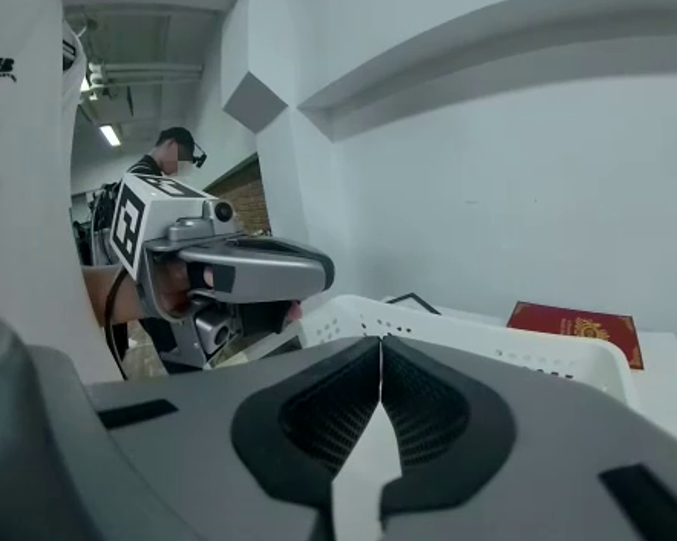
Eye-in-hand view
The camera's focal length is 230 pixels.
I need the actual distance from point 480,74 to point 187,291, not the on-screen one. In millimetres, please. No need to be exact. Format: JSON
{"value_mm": 723}

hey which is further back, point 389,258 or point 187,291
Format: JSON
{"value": "point 389,258"}

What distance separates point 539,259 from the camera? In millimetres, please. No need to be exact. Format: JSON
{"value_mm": 467}

